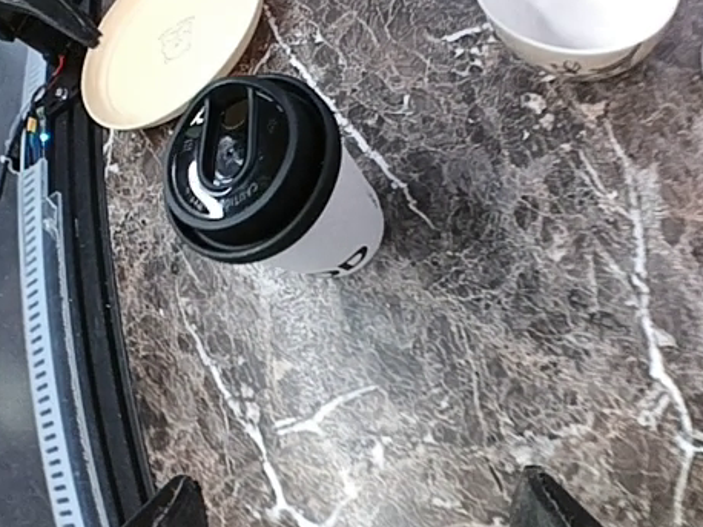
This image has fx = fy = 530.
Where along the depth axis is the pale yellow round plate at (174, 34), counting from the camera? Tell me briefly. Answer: Estimated at 0.422 m.
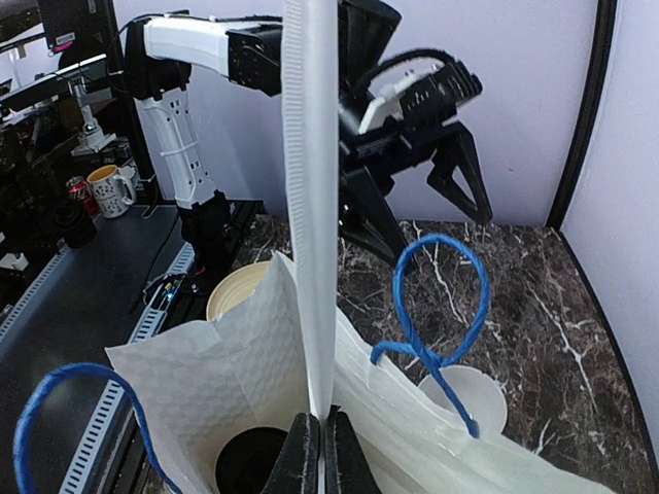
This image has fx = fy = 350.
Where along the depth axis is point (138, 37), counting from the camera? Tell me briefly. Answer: Estimated at 0.369 m.
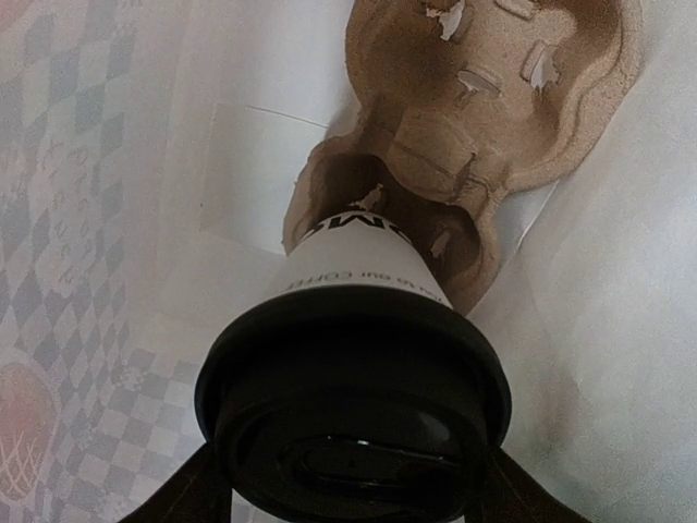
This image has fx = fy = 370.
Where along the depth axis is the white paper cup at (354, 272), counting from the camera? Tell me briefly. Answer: Estimated at 0.089 m.
